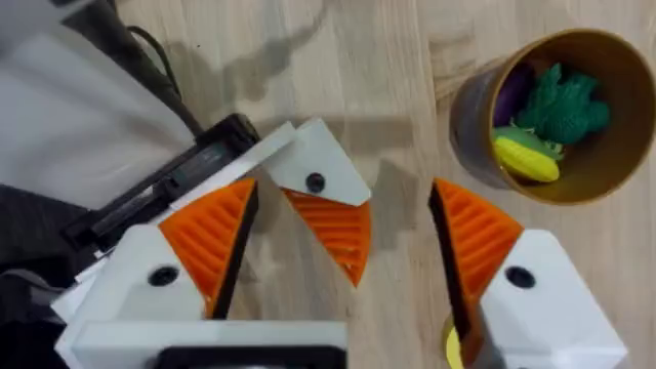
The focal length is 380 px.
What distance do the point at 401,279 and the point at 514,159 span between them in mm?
170

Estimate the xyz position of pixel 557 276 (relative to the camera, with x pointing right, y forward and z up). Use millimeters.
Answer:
(74, 124, -32)

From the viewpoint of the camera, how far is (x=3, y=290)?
3.510ft

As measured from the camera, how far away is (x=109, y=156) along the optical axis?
153mm

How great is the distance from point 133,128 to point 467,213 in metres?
0.143

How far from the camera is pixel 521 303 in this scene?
11.5cm

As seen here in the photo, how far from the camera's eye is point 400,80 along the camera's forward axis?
0.374m

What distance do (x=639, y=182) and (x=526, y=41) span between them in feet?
0.666

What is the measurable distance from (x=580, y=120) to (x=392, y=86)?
168 millimetres

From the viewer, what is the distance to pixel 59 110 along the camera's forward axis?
0.124 metres

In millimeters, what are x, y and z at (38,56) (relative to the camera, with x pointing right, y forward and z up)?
(-85, 108, 35)

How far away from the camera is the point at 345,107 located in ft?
1.223

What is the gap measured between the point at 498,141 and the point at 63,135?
29.8 cm

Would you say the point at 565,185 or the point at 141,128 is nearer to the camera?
the point at 141,128

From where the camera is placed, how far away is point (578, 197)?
310mm

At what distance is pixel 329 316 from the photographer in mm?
402

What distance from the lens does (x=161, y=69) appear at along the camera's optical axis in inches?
13.86

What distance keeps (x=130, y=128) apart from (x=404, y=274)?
0.322 metres

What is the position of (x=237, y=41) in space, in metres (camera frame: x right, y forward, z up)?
(-0.091, 0.356, 0.130)

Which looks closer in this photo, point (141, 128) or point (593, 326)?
point (593, 326)

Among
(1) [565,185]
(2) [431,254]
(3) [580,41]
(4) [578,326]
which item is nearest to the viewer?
(4) [578,326]

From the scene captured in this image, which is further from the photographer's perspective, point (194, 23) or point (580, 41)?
point (194, 23)

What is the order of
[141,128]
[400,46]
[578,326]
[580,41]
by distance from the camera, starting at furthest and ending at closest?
[400,46] > [580,41] > [141,128] > [578,326]
